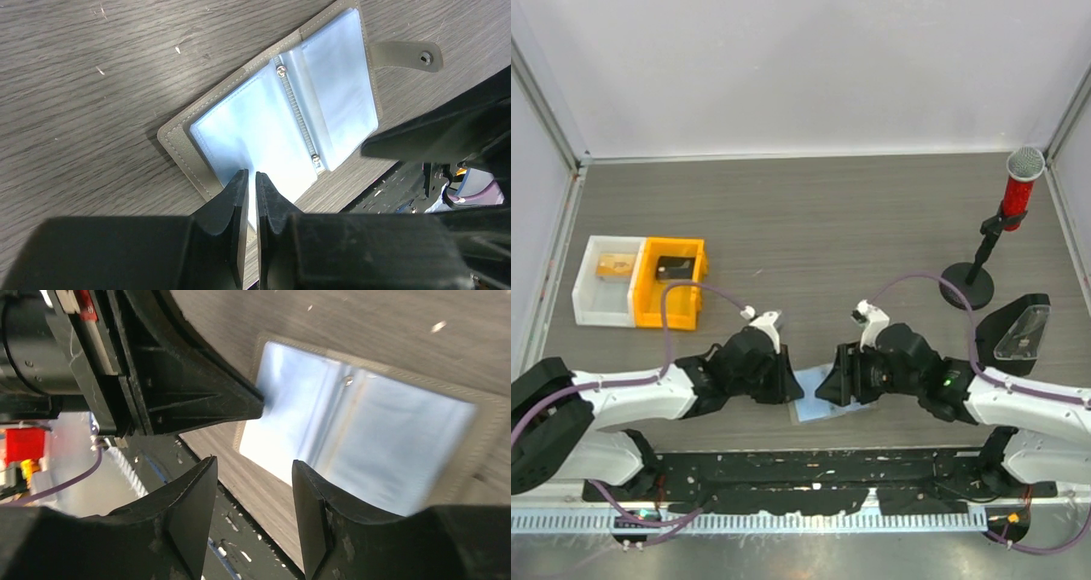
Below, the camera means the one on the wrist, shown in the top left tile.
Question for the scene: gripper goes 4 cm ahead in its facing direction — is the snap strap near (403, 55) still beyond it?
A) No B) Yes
B)

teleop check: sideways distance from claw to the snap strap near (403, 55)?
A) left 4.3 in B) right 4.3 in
B)

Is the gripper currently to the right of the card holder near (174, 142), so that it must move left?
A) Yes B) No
A)

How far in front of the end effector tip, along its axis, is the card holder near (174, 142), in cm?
0.5 cm

